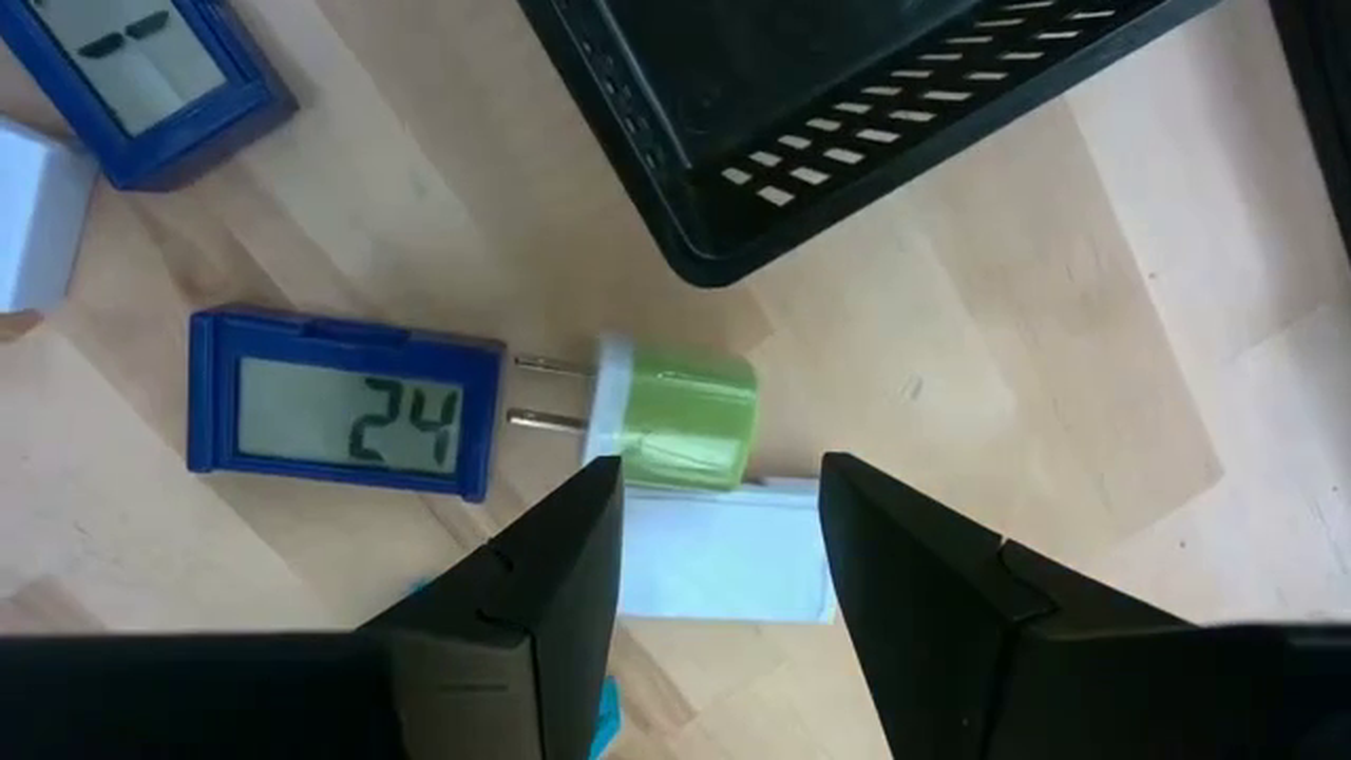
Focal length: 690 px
The actual length of the small blue clock located at 330,400 is close to 0.06 m.
The width of the small blue clock located at 330,400 is 0.04 m.
